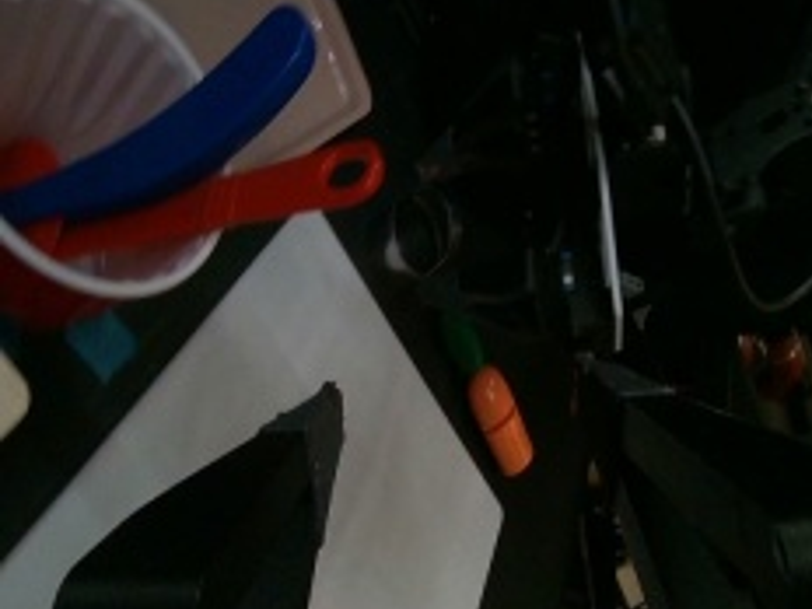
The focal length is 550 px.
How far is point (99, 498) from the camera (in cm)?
27.1
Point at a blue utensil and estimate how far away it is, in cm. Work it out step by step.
Position in the image: (197, 127)
Edges: (54, 218), (313, 44)
Apparent span = √((313 - 54)² + (218 - 44)²) = 312 px
Real span ≈ 12.7 cm
Depth = focal length × real span / apparent span = 550 × 12.7 / 312 = 22.4 cm
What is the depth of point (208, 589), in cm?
7.4
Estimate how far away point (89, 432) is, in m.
0.274
